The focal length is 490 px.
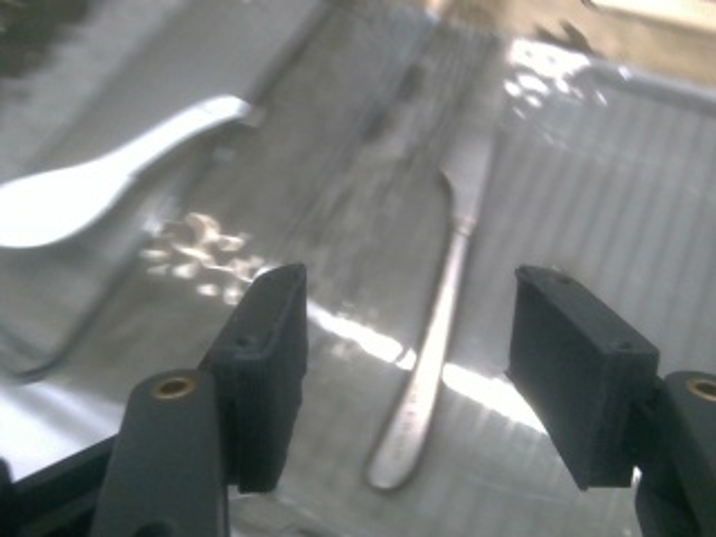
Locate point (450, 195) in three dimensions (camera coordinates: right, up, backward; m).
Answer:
(0.043, 0.034, -0.227)

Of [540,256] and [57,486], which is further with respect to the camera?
[540,256]

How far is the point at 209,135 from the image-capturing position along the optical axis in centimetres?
25.4

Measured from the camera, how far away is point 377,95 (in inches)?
10.04

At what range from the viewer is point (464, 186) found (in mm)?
228

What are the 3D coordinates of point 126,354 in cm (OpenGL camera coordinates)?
(-9.9, -3.7, -20.8)

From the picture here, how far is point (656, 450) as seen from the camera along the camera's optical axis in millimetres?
65

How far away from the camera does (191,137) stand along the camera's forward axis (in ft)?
0.785

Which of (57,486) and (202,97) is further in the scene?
(202,97)

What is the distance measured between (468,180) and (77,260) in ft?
0.619

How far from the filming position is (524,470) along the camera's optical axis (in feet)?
0.569

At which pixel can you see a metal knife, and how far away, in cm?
(441, 314), 20.1 cm

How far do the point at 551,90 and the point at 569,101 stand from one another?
1.1 centimetres

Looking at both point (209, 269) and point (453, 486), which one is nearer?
point (453, 486)

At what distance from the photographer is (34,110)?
27.5 centimetres

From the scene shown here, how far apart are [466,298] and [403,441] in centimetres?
6.4

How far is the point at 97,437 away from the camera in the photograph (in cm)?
19.6

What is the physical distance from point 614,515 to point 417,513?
6.8cm
